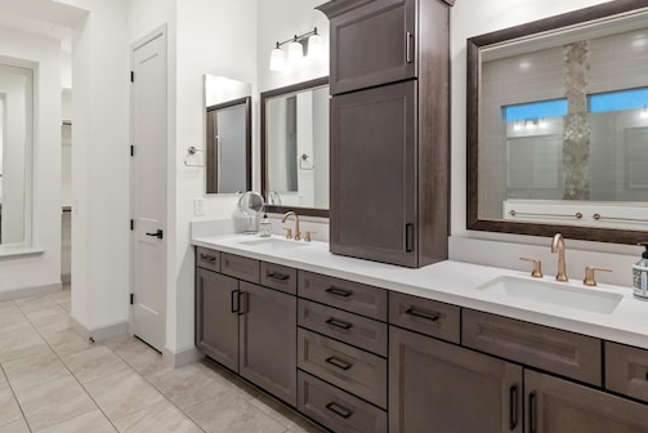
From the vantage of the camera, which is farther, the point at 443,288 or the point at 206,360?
the point at 206,360

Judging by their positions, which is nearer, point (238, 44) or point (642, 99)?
point (642, 99)

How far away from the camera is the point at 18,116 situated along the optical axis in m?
4.84

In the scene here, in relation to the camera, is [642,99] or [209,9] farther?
[209,9]

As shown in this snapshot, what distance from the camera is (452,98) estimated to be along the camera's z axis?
2.03 m

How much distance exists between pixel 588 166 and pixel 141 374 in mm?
2942

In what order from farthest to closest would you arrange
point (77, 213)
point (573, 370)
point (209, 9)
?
point (77, 213), point (209, 9), point (573, 370)

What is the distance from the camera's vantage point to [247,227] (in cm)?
327

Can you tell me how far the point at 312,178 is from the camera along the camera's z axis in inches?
113

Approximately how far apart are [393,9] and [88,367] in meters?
3.05

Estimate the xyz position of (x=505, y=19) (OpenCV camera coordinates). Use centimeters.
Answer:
(88, -95, 183)

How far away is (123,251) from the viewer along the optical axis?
3542 mm

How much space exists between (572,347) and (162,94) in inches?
116

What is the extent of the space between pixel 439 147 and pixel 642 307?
109cm

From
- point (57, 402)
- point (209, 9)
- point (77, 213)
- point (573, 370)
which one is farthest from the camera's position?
point (77, 213)

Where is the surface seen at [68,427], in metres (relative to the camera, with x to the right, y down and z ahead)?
(-1.33, 1.11, 2.25)

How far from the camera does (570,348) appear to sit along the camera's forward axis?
116 centimetres

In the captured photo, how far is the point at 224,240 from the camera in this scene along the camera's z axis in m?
2.84

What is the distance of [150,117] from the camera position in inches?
125

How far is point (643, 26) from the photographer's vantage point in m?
1.44

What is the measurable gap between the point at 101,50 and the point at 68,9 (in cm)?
35

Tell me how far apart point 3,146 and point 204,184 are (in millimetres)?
3396

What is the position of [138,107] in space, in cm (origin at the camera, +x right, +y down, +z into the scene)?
(-148, -88, 332)
